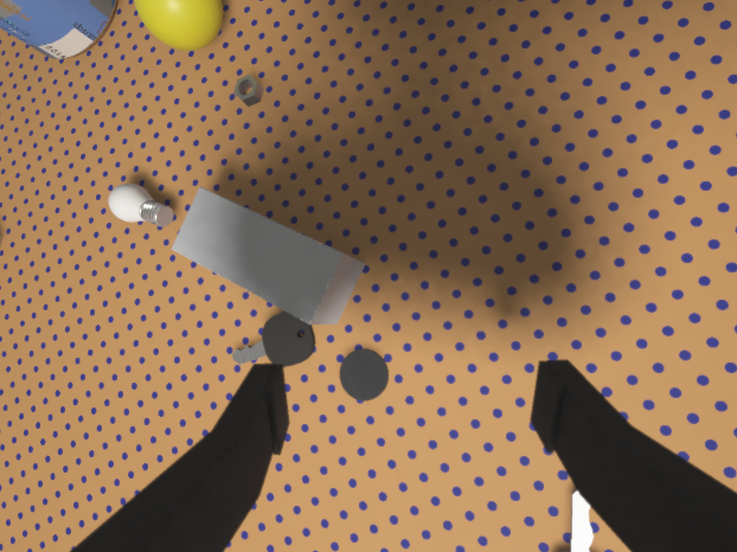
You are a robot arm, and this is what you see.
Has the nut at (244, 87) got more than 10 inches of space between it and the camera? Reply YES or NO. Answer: NO
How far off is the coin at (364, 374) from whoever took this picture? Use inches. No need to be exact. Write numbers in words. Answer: seven inches
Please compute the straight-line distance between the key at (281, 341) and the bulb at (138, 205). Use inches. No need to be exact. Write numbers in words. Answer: four inches
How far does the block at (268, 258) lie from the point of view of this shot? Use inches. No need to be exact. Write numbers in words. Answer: seven inches
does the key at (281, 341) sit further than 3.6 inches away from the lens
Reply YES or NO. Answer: YES
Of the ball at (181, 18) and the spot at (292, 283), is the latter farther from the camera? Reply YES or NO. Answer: NO
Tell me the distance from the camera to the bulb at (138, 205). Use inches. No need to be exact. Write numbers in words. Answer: eight inches
